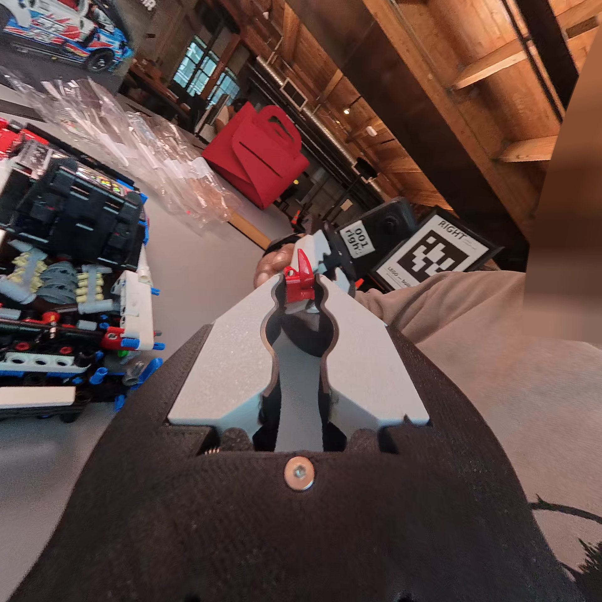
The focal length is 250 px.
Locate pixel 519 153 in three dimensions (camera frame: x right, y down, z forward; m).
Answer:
(2.939, -1.984, 3.404)

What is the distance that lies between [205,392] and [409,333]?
38.2cm

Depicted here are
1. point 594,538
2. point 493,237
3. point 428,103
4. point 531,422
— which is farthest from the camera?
point 493,237

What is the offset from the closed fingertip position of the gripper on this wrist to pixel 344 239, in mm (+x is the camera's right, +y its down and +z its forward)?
(53, -60, 156)

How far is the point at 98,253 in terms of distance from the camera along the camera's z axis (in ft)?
0.53

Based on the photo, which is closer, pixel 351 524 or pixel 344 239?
pixel 351 524

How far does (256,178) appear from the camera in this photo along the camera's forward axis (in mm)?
941

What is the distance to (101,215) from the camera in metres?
0.16

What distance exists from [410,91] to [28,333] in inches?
184.92

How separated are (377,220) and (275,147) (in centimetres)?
82.0

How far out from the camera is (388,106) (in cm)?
377.2

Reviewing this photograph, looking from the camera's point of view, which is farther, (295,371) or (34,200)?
(295,371)

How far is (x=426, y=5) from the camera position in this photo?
2.97 metres

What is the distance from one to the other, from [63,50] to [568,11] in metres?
3.75

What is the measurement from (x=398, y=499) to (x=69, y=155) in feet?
1.18

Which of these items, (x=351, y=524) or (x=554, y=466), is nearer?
(x=351, y=524)

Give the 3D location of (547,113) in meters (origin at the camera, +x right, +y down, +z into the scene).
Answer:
(2.877, -2.190, 2.947)

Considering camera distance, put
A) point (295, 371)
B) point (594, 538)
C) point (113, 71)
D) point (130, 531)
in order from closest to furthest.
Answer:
point (130, 531)
point (594, 538)
point (295, 371)
point (113, 71)

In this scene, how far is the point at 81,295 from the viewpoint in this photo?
0.518ft

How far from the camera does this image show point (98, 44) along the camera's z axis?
421mm

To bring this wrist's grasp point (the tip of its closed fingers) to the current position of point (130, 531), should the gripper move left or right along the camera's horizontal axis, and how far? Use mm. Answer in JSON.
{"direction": "left", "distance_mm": 29}

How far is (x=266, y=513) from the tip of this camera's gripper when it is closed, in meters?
0.12

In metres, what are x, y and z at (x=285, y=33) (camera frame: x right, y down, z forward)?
(-0.300, -5.064, 4.785)

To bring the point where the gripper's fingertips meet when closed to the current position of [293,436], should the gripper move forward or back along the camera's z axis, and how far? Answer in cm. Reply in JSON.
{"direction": "forward", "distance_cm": 8.6}

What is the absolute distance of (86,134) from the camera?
1.316 feet

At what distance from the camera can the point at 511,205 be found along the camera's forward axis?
3980mm

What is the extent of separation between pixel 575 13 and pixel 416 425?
12.406 ft
